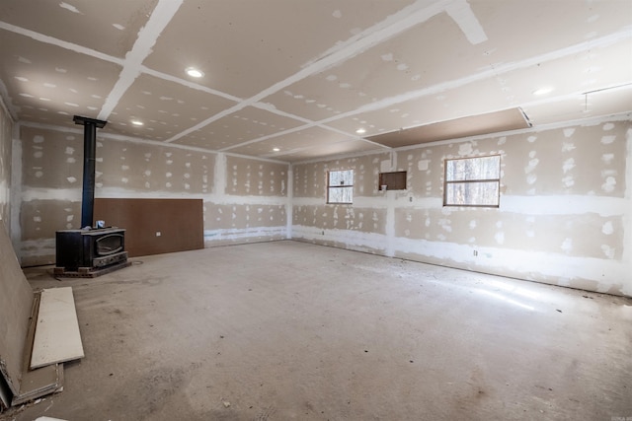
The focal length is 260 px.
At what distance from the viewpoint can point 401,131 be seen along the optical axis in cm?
499

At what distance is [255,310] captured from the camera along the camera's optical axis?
3143mm

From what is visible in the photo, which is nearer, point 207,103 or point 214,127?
point 207,103

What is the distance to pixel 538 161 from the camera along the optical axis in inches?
181

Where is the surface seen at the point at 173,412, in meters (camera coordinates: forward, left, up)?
(1.59, 0.87, -1.23)

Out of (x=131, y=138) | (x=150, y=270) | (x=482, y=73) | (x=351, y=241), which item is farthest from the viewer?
(x=351, y=241)

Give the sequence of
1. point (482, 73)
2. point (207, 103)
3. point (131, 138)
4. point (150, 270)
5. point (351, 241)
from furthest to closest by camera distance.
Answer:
point (351, 241), point (131, 138), point (150, 270), point (207, 103), point (482, 73)

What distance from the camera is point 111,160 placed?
5.76 meters

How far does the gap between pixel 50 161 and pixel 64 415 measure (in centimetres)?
557

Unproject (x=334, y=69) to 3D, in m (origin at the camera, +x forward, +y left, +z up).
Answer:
(2.71, -0.19, 1.47)

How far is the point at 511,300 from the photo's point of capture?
3688 millimetres

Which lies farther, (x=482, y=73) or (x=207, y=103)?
(x=207, y=103)

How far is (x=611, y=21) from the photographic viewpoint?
193cm

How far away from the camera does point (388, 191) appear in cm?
665

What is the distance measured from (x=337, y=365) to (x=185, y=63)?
3.19 m

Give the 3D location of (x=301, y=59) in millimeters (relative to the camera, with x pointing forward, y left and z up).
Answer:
(2525, 139, 1466)

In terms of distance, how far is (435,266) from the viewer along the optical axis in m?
5.61

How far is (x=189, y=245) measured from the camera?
6.96 m

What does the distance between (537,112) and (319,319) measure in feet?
14.2

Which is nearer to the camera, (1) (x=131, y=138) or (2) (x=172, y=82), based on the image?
(2) (x=172, y=82)

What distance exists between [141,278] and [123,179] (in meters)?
2.86

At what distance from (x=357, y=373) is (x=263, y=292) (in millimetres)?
2088

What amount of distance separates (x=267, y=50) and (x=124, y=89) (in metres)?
2.21
